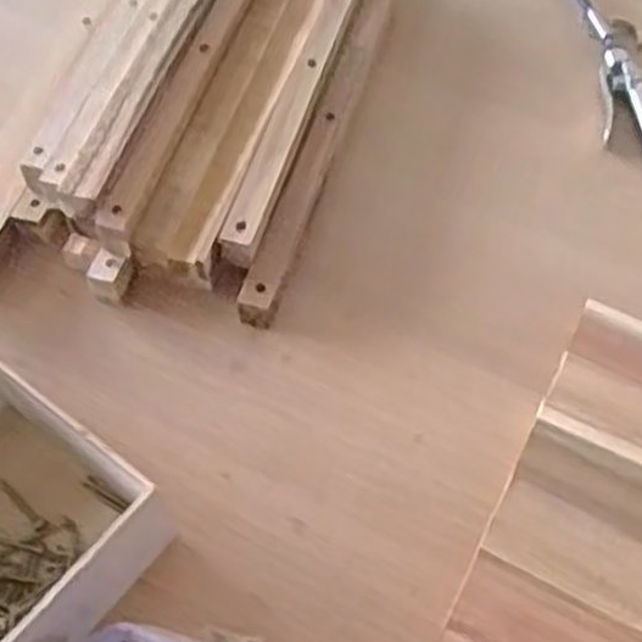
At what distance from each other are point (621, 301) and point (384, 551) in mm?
234

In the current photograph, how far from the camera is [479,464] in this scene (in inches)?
20.84

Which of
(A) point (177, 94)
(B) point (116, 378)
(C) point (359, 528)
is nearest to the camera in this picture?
(C) point (359, 528)

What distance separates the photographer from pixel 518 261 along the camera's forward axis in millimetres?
619

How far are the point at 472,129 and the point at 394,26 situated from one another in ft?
0.387

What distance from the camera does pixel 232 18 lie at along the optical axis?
2.232 ft

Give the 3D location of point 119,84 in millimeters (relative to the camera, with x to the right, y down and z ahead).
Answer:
(-136, -160, 619)

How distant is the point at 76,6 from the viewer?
0.717 meters

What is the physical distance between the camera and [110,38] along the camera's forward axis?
666mm

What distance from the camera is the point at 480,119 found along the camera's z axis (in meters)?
0.684

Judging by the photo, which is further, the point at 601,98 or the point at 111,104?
the point at 601,98

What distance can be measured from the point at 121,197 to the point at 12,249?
0.085 meters

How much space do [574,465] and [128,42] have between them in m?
0.421

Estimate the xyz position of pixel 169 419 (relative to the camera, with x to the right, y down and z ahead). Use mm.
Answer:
(-90, 59, 550)

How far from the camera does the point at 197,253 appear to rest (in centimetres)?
57.1

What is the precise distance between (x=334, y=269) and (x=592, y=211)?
0.193 m

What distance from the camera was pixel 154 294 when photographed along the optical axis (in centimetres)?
59.6

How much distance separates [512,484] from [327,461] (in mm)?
109

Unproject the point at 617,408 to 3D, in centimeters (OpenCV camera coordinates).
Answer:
(17.7, 5.3, 53.5)

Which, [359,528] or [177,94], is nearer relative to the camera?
[359,528]

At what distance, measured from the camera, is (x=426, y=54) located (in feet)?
2.348

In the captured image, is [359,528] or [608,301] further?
[608,301]

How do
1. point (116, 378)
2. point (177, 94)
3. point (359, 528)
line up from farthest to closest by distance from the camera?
point (177, 94) → point (116, 378) → point (359, 528)
